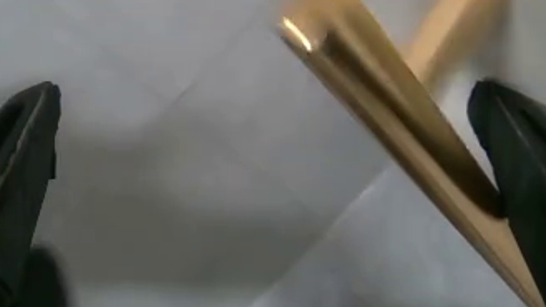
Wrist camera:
- Checking: how far is the spot at (221, 102) from my camera right now? (Unit: centimeters) Just the number.
= 65.6
- How far back from the lens is the spot at (208, 50)? (Unit: centimeters) Just the number.
= 60.8
- Roughly how far is the spot at (29, 14) from the spot at (163, 30) in the actual scene? (Unit: centimeters) Just the number.
= 13.8
- farther from camera: the spot at (150, 60) or the spot at (29, 14)?
= spot at (150, 60)
- Depth of the spot at (163, 30) from the viewer? (Unit: centimeters) Just the number.
= 57.0
